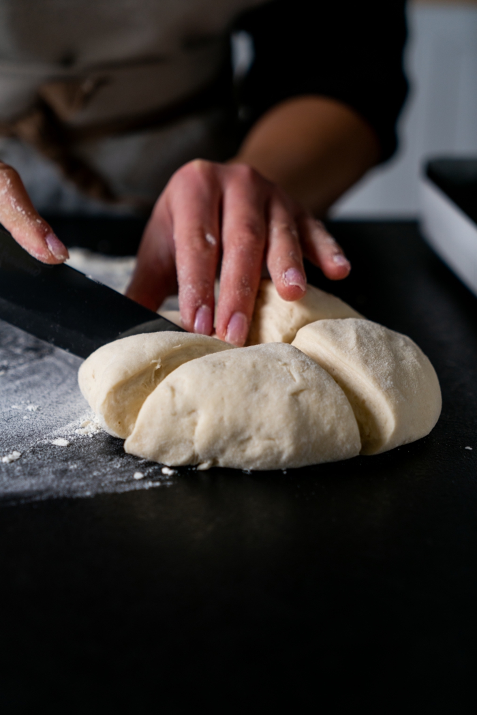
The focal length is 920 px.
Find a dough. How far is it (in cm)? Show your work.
Location: (247, 414)
Edge pixels: (137, 418), (349, 407)
Apparent size = sqrt((349 - 137)**2 + (418 - 407)**2) = 212 px
Actual size ~ 8.8 cm
Distance from the camera = focal length * actual size / apparent size = 920 * 8.8 / 212 = 38.2 cm
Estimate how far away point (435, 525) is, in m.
0.356
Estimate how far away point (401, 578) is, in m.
0.333
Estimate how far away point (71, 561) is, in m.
0.338
